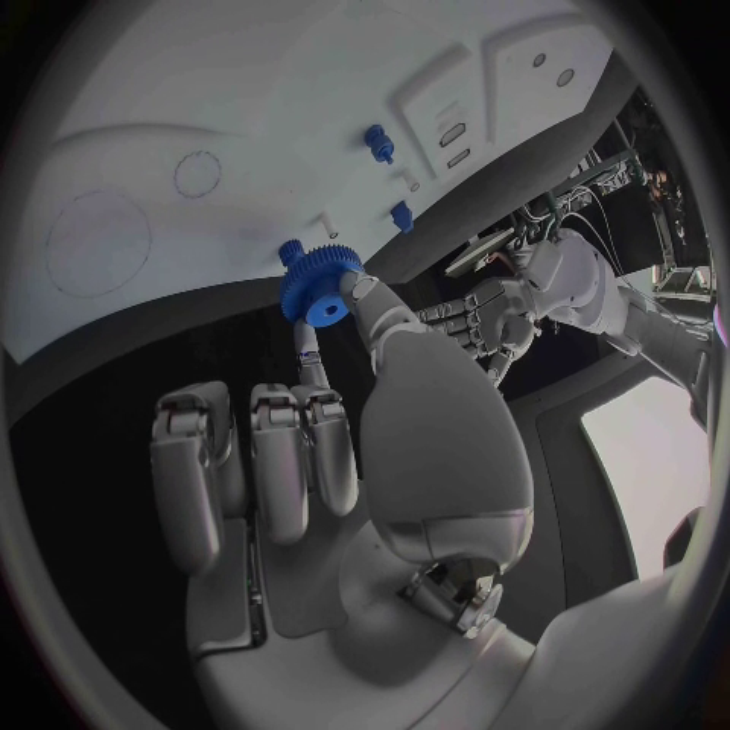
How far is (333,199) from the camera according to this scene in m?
0.14

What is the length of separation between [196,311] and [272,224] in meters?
0.10

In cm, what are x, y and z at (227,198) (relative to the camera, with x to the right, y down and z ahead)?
(-7.4, -7.5, 8.7)

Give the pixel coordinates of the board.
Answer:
[230, 139]

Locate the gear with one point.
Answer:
(320, 285)

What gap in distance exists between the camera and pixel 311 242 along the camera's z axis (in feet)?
0.59

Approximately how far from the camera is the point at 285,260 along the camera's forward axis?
163 millimetres

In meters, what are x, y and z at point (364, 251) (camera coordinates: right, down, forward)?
(0.006, -0.126, 0.268)

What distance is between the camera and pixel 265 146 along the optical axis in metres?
0.07

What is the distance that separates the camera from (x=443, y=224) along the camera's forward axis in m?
0.33

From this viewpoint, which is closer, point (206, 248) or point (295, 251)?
point (206, 248)

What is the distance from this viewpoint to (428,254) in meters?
0.48

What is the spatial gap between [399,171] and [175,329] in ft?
0.77

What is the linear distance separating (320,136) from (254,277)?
12.3 cm

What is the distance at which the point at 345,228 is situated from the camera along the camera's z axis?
0.629 feet

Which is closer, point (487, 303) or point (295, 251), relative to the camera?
point (295, 251)

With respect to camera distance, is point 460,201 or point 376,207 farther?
point 460,201

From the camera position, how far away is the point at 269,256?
0.16 metres

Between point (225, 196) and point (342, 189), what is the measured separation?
3.41 inches
